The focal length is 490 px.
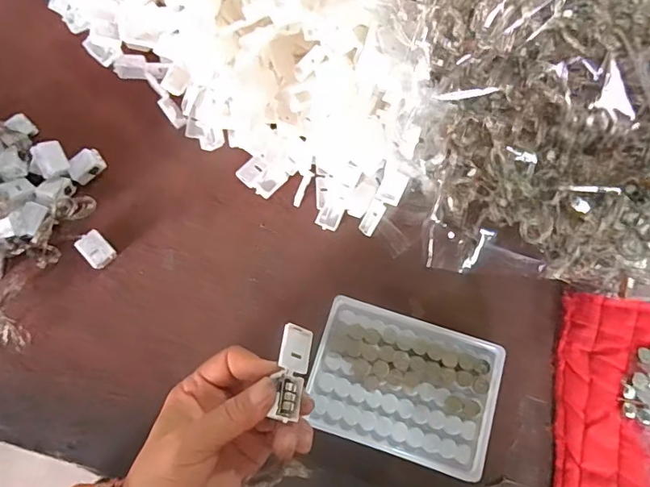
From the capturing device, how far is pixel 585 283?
0.38 metres

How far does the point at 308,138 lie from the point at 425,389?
0.21 meters

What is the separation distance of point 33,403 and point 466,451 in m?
0.31

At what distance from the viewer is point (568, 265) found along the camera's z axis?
0.37 m

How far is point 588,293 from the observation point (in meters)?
0.39

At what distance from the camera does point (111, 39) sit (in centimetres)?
43.6

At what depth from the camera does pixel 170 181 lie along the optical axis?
1.378ft

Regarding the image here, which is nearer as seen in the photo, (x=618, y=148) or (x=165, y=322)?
(x=618, y=148)

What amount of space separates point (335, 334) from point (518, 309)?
0.15m

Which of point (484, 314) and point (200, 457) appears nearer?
point (200, 457)

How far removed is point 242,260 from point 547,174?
9.36 inches

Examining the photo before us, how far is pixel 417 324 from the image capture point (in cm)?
37.2

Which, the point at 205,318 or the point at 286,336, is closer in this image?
the point at 286,336

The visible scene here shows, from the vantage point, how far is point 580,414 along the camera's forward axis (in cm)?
35.7

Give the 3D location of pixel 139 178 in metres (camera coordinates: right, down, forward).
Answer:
(-0.159, -0.056, 0.420)

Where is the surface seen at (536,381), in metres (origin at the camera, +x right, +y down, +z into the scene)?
(0.161, 0.106, 0.373)

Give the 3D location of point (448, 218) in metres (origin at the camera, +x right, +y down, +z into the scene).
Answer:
(0.097, -0.020, 0.384)

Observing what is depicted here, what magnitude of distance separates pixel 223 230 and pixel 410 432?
0.21 m

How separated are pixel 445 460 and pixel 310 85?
29.4 centimetres

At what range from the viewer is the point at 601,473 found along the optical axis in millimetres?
347

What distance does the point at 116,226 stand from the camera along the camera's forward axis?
0.40m

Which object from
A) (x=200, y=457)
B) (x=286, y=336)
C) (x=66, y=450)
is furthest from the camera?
(x=66, y=450)

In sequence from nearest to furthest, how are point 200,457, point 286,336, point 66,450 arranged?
point 200,457 < point 286,336 < point 66,450
